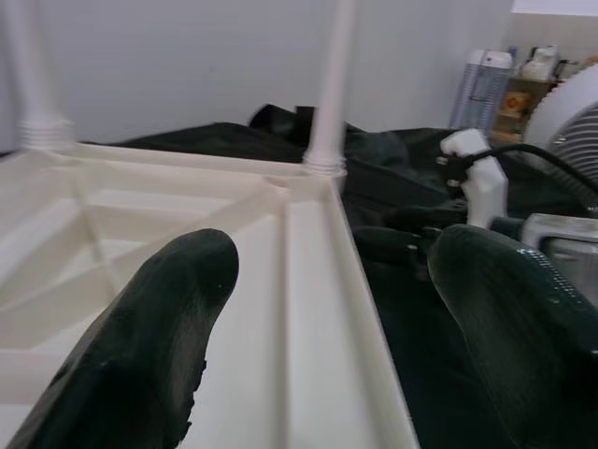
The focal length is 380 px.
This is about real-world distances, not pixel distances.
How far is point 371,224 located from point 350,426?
0.238m

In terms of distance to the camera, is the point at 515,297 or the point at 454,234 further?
the point at 454,234

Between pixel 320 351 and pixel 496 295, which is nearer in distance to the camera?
pixel 496 295

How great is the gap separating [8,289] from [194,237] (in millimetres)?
201

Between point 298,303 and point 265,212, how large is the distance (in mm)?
138

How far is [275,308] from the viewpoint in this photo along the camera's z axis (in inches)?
9.14

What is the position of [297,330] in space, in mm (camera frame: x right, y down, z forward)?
(-3, 58, 208)

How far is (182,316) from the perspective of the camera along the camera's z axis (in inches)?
2.70

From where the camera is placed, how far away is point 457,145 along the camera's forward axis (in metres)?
0.330

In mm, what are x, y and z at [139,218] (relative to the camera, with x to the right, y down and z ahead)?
(-133, -5, 309)

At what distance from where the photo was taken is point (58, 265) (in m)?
0.259

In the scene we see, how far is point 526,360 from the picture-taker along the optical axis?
6.6cm

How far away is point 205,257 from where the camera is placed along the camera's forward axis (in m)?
0.083

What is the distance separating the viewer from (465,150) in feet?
1.066

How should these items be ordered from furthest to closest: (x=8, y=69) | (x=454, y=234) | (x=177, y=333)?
1. (x=8, y=69)
2. (x=454, y=234)
3. (x=177, y=333)

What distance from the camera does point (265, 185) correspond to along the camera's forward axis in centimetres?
36.4

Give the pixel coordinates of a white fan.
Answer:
(571, 113)

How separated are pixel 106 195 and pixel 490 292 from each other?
34.0 centimetres
